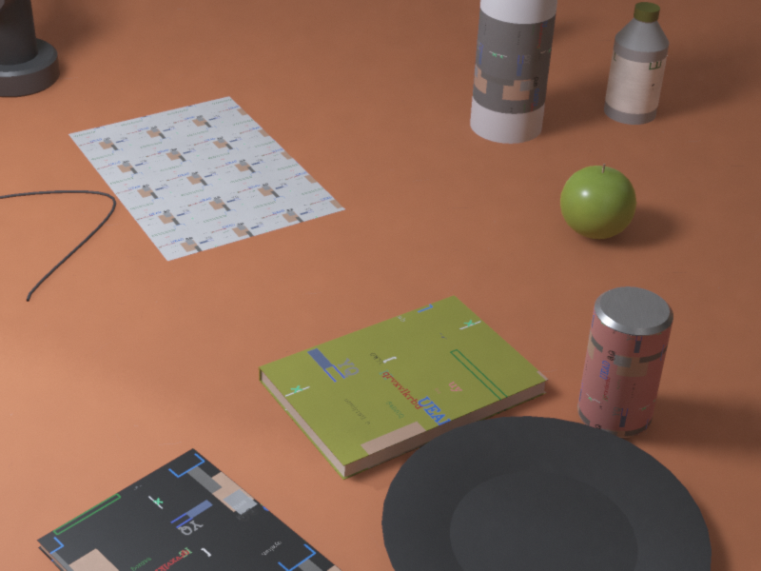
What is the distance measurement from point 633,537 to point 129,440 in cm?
42.9

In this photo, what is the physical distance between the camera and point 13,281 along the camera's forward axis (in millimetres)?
1268

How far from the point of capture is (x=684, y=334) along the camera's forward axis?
123.4 cm

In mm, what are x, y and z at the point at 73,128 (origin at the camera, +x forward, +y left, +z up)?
(1519, 367, 187)

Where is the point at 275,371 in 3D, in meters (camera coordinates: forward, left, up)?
(1.142, 0.095, -0.078)

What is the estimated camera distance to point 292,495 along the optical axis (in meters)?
1.042

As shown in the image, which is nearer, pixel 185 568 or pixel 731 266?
pixel 185 568

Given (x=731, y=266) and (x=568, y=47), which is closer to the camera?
(x=731, y=266)

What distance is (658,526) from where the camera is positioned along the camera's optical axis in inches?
39.93

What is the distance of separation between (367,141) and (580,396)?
519 millimetres

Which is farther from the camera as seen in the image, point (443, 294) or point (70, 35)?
point (70, 35)

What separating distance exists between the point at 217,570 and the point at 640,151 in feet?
2.630

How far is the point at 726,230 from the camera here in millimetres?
1386

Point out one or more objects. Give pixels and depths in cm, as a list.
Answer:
- bottle [637, 68]: 153.0 cm

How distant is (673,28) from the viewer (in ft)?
5.940

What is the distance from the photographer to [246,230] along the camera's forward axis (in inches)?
53.32

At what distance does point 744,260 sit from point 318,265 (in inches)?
17.73

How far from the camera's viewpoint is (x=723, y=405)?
1151 millimetres
